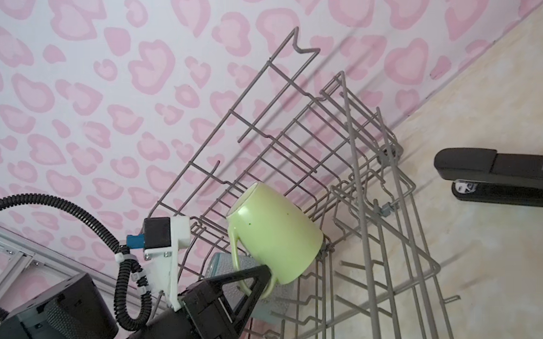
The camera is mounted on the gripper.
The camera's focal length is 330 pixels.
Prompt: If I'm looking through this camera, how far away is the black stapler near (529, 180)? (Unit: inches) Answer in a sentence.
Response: The camera sees the black stapler near (529, 180) at a depth of 10.8 inches.

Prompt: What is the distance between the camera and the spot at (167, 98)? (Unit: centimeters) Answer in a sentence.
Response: The range from the camera to the spot at (167, 98) is 62.3 centimeters.

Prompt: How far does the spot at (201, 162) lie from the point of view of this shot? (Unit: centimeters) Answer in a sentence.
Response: From the viewpoint of this photo, the spot at (201, 162) is 69.4 centimeters away.

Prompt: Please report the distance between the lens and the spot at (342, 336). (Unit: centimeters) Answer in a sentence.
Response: From the viewpoint of this photo, the spot at (342, 336) is 40.5 centimeters away.

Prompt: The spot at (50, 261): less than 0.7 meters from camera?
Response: no

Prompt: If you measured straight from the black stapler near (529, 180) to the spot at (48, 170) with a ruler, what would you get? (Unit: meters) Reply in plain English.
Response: Straight-line distance, the black stapler near (529, 180) to the spot at (48, 170): 0.850 meters.

